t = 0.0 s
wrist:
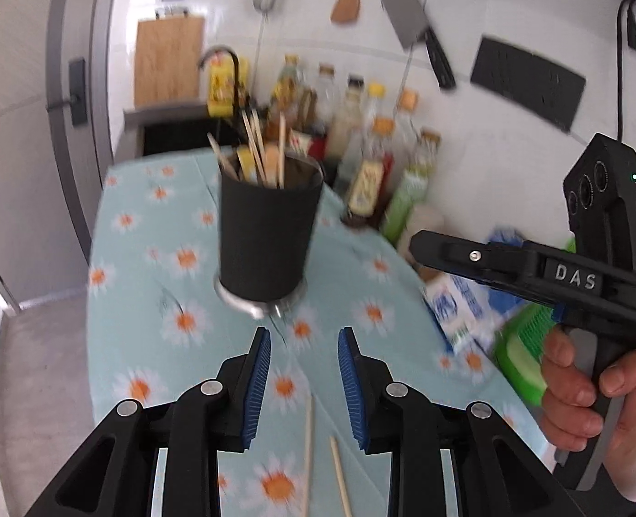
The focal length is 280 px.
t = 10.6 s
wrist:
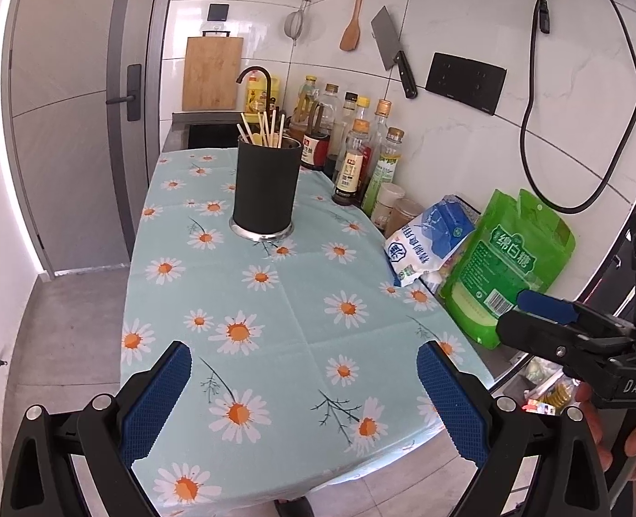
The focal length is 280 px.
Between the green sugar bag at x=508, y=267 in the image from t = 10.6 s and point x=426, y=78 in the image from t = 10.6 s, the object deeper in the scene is point x=426, y=78 in the image from t = 10.6 s.
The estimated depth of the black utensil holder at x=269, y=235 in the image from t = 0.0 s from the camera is 0.259 metres.
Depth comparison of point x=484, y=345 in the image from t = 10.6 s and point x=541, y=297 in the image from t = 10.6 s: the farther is point x=484, y=345 in the image from t = 10.6 s.
